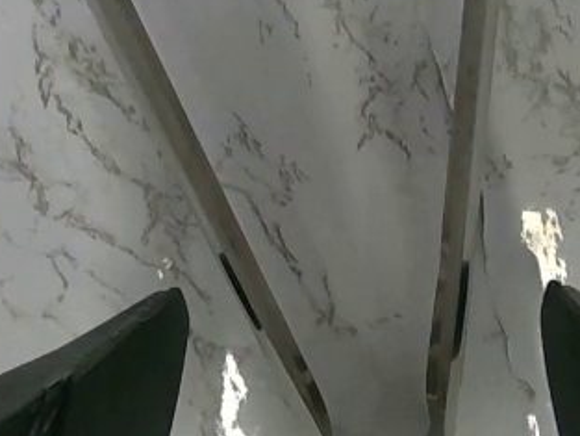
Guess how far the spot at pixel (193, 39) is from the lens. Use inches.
6.0 inches
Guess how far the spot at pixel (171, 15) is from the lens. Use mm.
152 millimetres
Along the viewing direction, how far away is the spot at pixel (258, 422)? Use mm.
164 millimetres
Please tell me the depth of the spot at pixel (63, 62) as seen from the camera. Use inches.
6.1 inches
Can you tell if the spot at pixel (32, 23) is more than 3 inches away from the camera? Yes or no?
Yes
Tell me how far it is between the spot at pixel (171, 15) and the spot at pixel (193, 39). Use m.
0.007 metres
